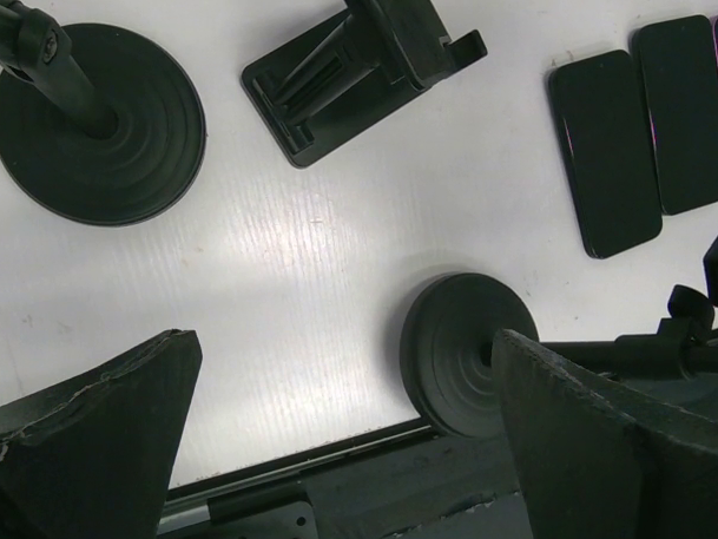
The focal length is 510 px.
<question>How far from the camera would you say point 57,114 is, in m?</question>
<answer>0.274 m</answer>
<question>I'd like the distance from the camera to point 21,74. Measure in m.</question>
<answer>0.168 m</answer>
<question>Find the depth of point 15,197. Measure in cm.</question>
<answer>28.6 cm</answer>
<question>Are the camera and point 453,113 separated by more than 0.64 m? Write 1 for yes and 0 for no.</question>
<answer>0</answer>
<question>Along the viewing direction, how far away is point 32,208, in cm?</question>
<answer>28.9 cm</answer>
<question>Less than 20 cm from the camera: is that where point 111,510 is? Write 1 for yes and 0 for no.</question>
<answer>1</answer>
